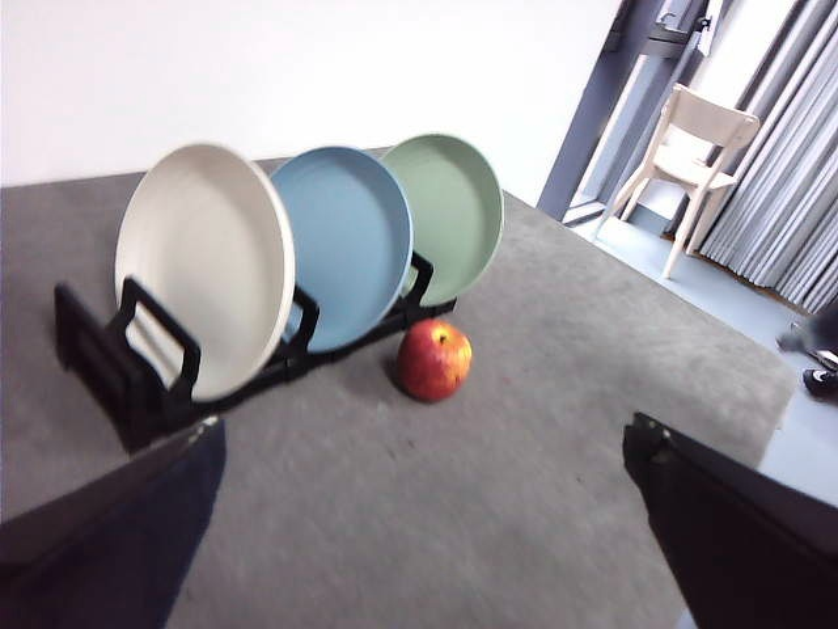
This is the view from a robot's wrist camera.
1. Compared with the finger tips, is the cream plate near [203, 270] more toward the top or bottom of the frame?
top
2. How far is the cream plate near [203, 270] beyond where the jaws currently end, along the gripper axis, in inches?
15.1 inches
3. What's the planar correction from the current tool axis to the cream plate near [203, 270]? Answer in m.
0.195 meters to the left; 0.073 meters down
